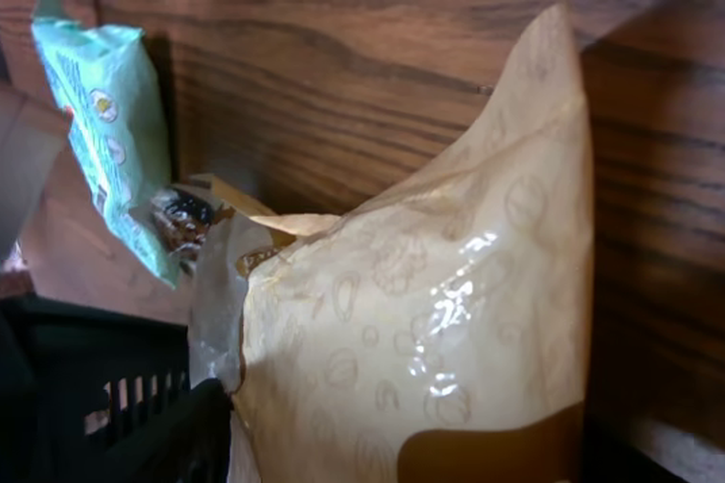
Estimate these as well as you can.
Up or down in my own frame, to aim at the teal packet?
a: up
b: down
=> a
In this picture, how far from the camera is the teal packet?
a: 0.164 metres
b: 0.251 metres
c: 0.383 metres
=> a
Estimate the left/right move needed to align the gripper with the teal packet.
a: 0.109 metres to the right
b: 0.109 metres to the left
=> b
